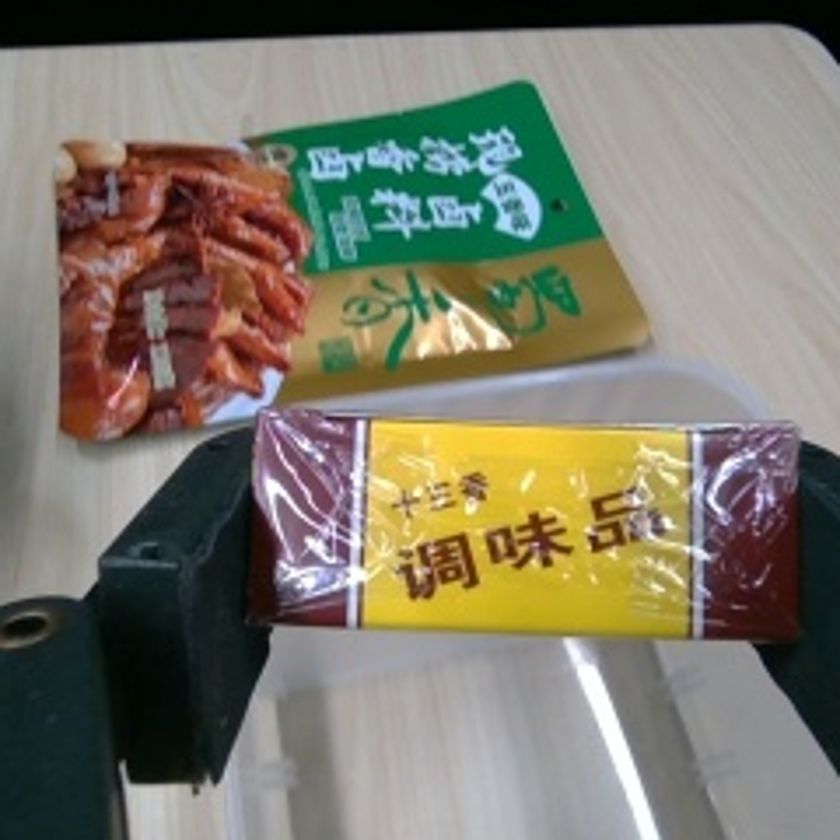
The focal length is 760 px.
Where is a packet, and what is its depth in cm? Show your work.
Location: (344, 257)
Opposite edges: (61, 294), (595, 223)
Apparent size = √((595 − 61)² + (294 − 223)²) = 539 px
Physical size ≈ 22.9 cm
Depth = focal length × physical size ÷ apparent size = 760 × 22.9 ÷ 539 = 32.3 cm
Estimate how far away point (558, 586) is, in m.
0.080
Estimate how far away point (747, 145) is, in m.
0.405
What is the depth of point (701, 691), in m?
0.237
